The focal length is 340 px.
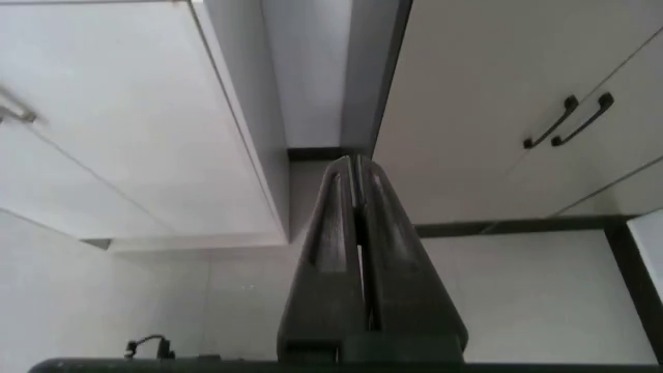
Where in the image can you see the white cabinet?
[124,124]

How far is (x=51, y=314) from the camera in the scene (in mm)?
921

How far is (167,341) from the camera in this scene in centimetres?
91.3
